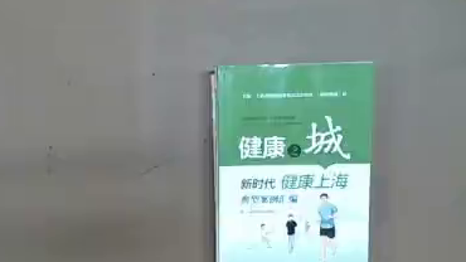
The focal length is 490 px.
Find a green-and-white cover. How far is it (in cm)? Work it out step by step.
Location: (294, 125)
Edge pixels: (215, 166), (369, 166)
Size in pixels = 369 - 215 = 154 px
True size ≈ 17.4 cm
Distance from the camera = focal length × true size / size in pixels = 490 × 17.4 / 154 = 55.4 cm
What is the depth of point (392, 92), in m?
0.578
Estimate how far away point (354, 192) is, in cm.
55.6
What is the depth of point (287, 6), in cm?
57.0
